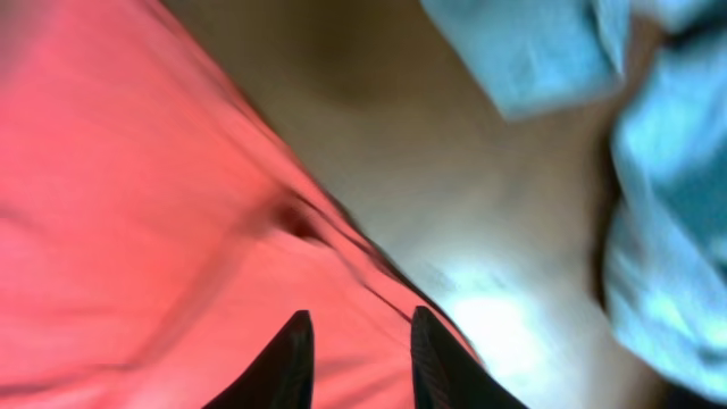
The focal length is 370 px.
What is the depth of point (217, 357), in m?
0.211
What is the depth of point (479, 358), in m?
0.194
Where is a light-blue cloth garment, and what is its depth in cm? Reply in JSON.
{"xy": [667, 239], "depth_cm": 13.2}
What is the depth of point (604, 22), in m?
0.136
